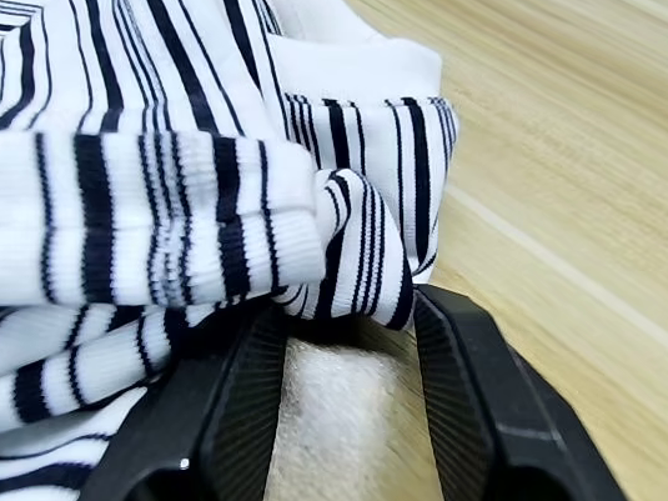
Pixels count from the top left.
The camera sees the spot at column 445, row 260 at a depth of 11 cm.
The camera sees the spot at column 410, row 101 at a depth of 9 cm.
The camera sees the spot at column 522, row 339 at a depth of 9 cm.
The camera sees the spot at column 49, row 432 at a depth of 7 cm.
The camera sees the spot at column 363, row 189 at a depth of 9 cm.
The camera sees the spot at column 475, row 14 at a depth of 18 cm.
